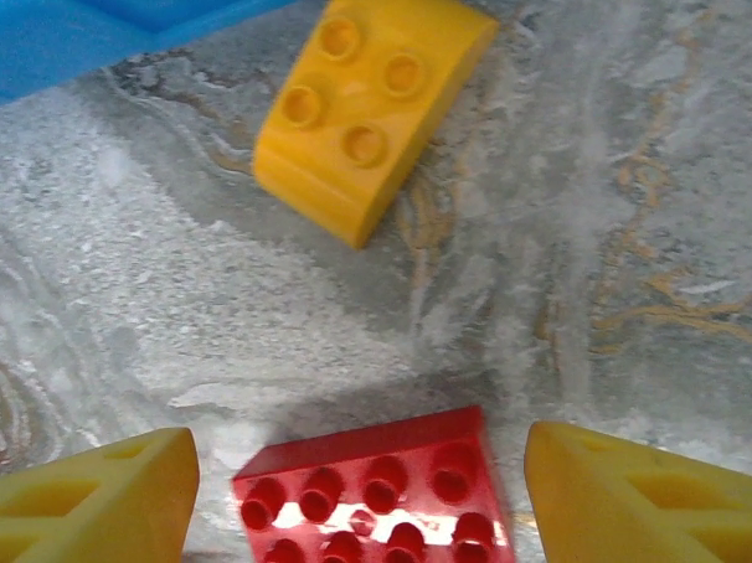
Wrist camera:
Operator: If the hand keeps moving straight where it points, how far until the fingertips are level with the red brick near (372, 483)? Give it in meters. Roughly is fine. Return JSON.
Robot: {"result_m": 0.01}
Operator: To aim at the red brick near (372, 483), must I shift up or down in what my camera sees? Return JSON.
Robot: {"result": "down"}
